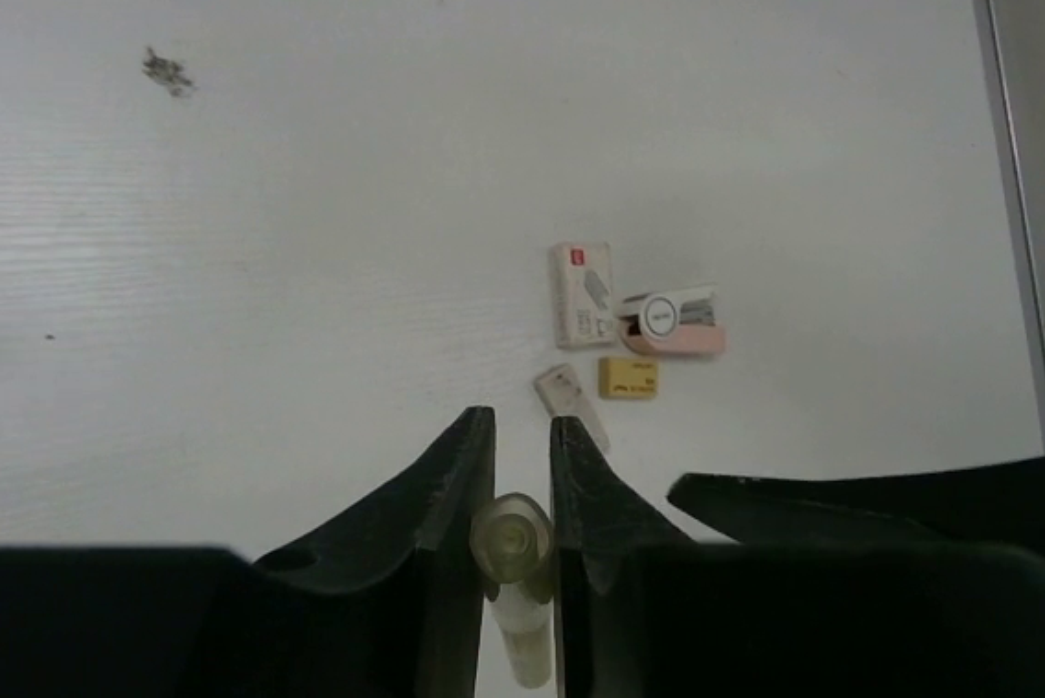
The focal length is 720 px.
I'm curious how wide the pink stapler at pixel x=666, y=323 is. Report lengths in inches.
1.4 in.
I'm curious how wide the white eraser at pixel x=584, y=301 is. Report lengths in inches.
1.2 in.
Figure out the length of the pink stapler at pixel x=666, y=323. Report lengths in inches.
2.1 in.
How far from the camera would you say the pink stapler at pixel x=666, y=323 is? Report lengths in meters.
0.390 m.
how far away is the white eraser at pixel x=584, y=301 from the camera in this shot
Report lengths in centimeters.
37.9 cm.
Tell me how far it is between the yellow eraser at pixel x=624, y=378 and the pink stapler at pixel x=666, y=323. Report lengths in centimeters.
3.8 cm.
